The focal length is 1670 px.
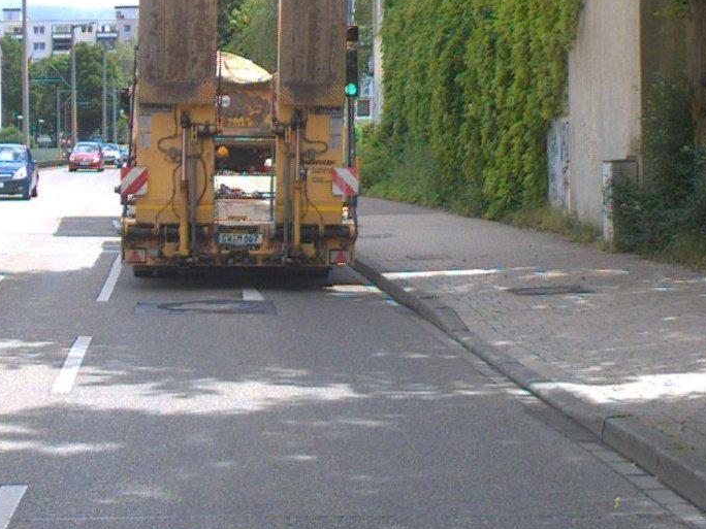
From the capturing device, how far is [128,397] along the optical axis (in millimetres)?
10439

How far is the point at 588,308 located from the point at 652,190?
563 centimetres

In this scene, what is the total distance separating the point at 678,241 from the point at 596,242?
3.38 meters

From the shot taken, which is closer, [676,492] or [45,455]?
[676,492]

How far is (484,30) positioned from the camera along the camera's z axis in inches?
1173

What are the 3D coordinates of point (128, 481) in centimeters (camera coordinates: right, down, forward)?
(-105, 97, 787)

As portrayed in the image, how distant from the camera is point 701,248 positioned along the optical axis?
18.8 m

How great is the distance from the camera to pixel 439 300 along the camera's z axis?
52.3ft

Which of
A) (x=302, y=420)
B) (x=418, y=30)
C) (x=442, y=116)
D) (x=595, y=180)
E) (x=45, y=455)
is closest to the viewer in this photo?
(x=45, y=455)

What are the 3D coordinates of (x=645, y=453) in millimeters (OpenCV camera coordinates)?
(1466, 899, 8503)

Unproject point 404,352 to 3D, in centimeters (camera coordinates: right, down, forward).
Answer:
(39, 64, 1291)

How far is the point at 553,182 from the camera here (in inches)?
1078

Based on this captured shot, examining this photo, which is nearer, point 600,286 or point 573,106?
point 600,286

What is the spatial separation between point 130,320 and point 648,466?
24.7ft

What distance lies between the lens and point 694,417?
914cm

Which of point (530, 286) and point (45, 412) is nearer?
point (45, 412)

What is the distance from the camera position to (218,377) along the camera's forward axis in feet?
37.2

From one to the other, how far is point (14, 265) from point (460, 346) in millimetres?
9436

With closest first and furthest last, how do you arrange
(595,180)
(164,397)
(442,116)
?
(164,397)
(595,180)
(442,116)

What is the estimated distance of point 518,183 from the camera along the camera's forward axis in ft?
94.0

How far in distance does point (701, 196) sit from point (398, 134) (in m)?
24.8

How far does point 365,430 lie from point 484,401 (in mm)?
1339

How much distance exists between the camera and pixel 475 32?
3291 cm
